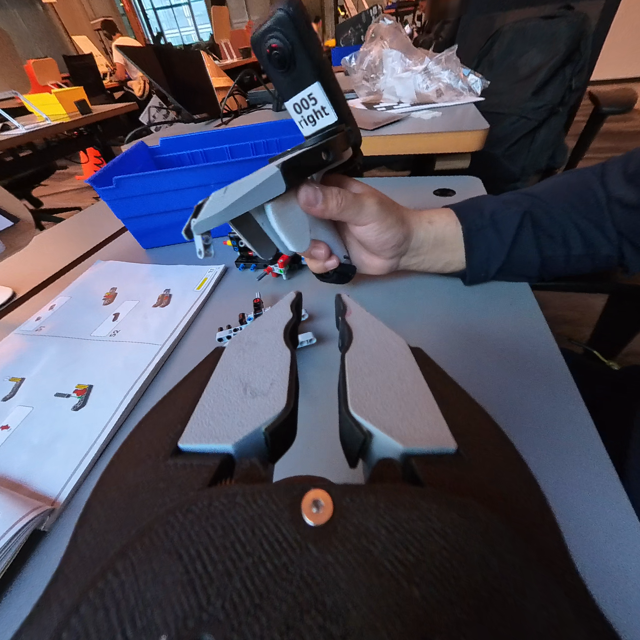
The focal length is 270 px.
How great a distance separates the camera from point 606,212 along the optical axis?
9.26 inches

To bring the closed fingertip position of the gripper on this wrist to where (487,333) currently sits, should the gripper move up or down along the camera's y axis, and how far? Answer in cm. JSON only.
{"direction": "down", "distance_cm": 2.7}

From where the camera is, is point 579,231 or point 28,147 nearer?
point 579,231

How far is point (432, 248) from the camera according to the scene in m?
0.26

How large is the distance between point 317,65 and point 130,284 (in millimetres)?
307

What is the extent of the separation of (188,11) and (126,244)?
7.05 metres

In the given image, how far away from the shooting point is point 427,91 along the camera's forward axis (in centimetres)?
58.3

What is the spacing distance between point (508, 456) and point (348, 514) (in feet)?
0.13

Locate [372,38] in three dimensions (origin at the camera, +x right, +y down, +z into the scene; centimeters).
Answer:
(11.9, -63.5, 60.7)

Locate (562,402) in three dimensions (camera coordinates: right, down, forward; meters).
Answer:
(0.170, 0.058, 0.189)

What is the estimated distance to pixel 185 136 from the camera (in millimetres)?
470

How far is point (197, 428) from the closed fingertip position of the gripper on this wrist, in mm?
99

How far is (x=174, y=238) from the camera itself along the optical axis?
0.40 m

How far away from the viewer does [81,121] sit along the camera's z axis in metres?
1.44

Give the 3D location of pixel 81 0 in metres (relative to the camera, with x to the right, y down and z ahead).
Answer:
(-3.916, -5.251, 4.409)

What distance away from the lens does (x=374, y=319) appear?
109mm

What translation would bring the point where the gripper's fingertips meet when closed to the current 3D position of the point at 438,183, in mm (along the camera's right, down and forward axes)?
(210, -226, 321)

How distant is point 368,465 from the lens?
0.244ft

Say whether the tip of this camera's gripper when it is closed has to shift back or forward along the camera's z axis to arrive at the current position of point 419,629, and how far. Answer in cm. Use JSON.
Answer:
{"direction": "back", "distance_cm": 11.5}

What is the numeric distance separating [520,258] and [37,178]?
245.2cm

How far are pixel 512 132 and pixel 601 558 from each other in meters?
1.00

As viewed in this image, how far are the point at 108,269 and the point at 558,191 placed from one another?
1.700 feet

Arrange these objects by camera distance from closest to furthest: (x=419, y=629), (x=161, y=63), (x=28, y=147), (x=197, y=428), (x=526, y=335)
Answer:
(x=419, y=629) → (x=197, y=428) → (x=526, y=335) → (x=161, y=63) → (x=28, y=147)

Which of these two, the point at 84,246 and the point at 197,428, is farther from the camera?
the point at 84,246

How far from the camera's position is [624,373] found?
283mm

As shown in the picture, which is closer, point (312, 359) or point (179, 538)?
point (179, 538)

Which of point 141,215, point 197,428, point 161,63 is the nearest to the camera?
point 197,428
